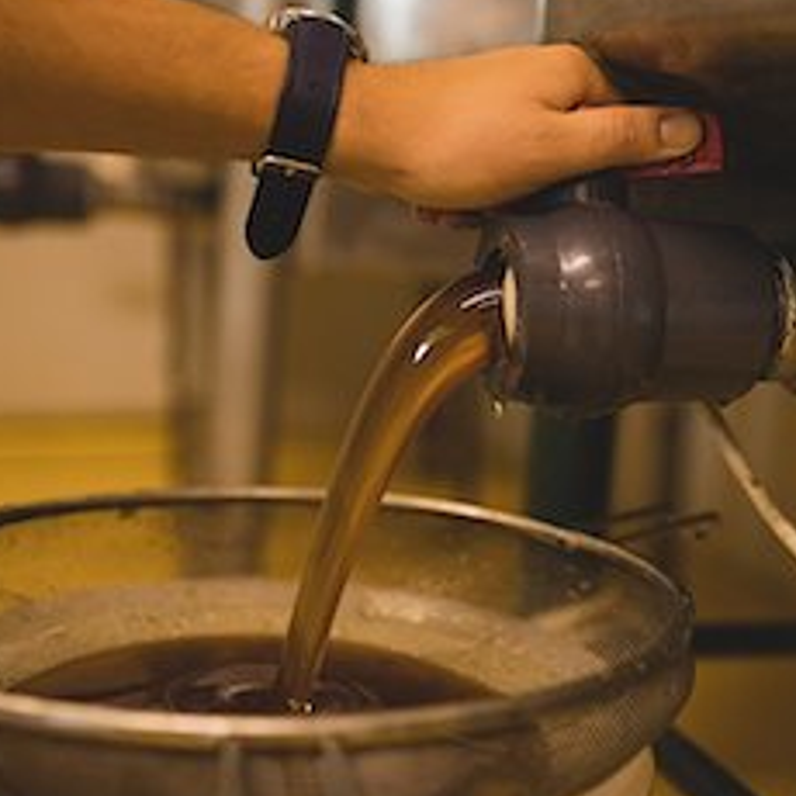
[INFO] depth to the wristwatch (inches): 26
